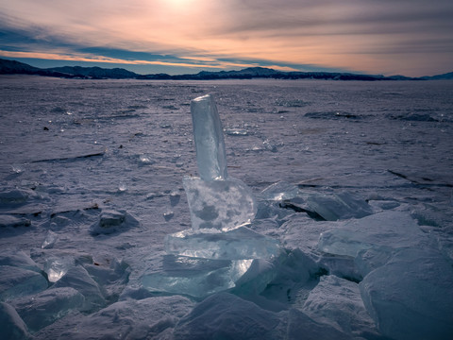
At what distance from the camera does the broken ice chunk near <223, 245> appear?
1.32 meters

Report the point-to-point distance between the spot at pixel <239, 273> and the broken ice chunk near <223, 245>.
0.13 meters

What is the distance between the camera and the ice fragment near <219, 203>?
1.48 meters

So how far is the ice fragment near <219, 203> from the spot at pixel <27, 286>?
0.81 meters

